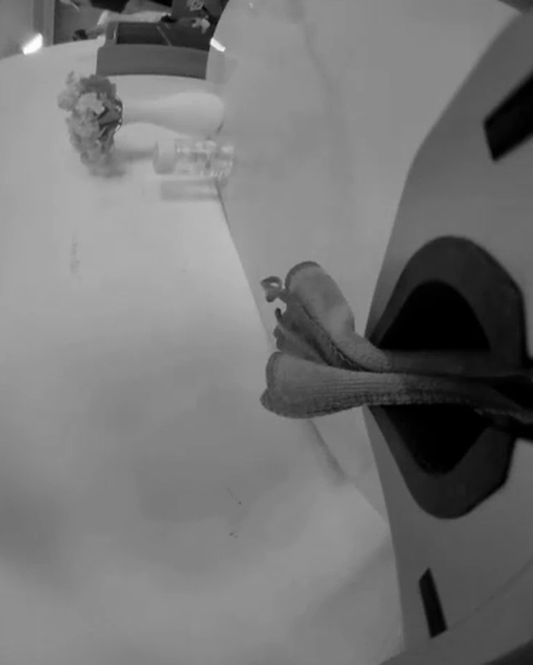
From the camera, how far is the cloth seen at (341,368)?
~4 in
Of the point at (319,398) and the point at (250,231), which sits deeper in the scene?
the point at (250,231)
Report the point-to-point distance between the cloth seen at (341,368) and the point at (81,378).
~15 in
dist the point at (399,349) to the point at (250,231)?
~15 in
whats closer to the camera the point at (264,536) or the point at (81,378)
the point at (81,378)
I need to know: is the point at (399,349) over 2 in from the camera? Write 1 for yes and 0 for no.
1
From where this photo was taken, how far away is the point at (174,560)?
~9 in
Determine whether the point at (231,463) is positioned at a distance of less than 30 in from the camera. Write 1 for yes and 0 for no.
1
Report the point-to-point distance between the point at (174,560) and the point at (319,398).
~17 in
